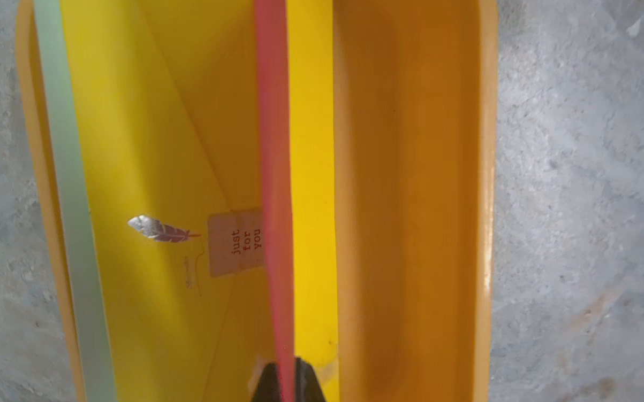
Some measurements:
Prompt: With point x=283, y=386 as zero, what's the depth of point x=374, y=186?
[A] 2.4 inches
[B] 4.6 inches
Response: [B] 4.6 inches

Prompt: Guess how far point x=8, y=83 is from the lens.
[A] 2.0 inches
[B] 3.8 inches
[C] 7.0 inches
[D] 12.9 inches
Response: [C] 7.0 inches

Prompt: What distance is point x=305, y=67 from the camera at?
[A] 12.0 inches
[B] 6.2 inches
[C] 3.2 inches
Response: [B] 6.2 inches

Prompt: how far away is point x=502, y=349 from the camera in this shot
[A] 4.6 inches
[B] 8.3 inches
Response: [B] 8.3 inches

